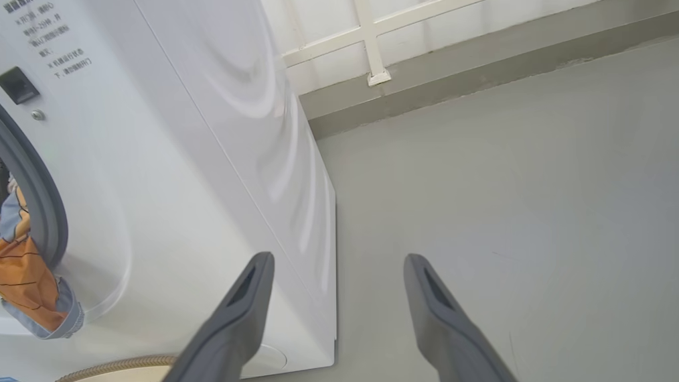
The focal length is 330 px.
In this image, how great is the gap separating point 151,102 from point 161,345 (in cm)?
30.6

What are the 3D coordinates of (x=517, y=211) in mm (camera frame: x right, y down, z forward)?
(263, 30, 493)

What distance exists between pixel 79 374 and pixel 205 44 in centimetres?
43.9

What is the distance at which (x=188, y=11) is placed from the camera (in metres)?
0.25

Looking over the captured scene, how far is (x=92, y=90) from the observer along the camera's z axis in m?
0.19

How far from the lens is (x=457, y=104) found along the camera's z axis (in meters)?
0.76

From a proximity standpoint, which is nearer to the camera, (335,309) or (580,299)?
(580,299)

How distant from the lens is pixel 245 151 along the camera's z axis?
297mm

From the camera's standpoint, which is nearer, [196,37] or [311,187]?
[196,37]

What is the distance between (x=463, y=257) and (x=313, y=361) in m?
0.25

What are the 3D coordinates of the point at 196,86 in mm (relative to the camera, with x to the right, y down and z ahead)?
(-105, -77, 243)

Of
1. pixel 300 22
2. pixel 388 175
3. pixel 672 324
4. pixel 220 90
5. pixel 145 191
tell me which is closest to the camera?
pixel 145 191

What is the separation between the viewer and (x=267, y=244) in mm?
296

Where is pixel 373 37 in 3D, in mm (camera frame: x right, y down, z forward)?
(84, -370, 816)

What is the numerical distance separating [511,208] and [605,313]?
18.4 centimetres

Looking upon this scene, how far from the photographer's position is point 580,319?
358 mm

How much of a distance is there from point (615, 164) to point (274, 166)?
500 mm

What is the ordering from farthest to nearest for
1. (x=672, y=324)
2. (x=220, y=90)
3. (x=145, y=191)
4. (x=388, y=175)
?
(x=388, y=175) → (x=672, y=324) → (x=220, y=90) → (x=145, y=191)

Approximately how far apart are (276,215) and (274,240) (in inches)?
1.12

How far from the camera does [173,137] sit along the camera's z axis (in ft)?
0.68

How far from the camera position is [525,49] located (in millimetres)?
742

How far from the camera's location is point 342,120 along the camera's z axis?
0.82 m

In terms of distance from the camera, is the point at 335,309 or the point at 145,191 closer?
the point at 145,191
